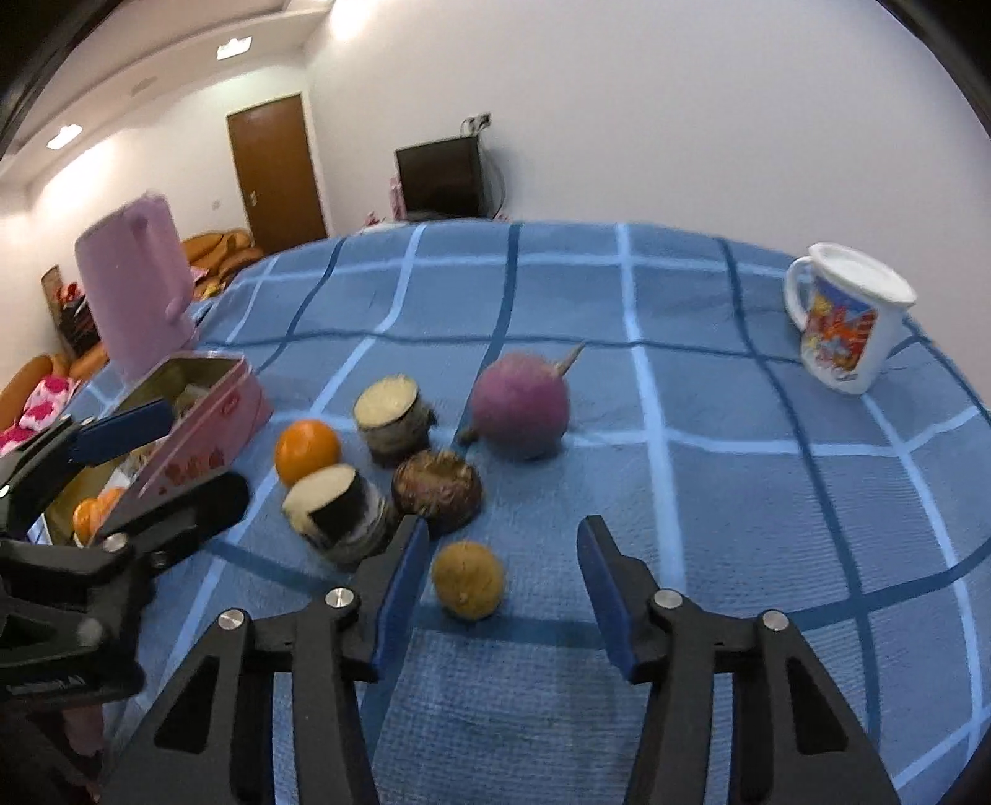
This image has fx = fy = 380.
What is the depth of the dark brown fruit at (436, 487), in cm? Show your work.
Physical size ~ 4.0 cm
Endpoints: (403, 462), (475, 516)
Size in pixels = sqrt((475 - 403)**2 + (516 - 462)**2) = 90 px
Distance from the camera = focal length * physical size / size in pixels = 380 * 4.0 / 90 = 16.9 cm
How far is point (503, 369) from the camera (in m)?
0.17
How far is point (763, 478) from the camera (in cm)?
16.4
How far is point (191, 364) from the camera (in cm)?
24.8
